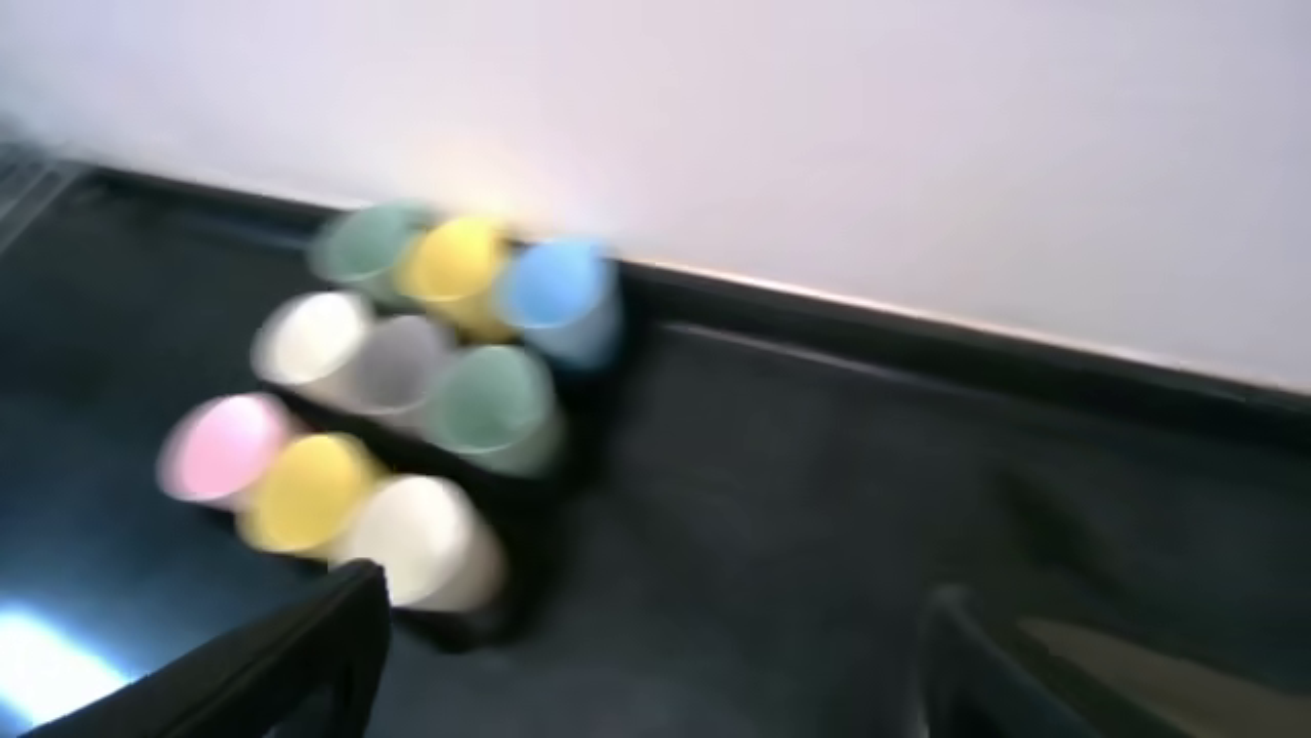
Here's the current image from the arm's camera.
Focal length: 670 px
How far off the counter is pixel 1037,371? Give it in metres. ~0.025 metres
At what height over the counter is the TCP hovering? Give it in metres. ~0.331 metres
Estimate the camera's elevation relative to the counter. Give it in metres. ~0.430 metres
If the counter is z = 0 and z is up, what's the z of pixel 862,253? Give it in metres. ~0.090 metres
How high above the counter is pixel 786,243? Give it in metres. ~0.088 metres
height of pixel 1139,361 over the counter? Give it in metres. ~0.037 metres
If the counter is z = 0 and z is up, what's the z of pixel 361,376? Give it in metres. ~0.085 metres
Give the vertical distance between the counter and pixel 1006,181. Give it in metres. ~0.159 metres
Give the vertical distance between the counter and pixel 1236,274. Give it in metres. ~0.116 metres
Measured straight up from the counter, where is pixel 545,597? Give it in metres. ~0.000 metres
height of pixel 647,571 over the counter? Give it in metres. ~0.000 metres
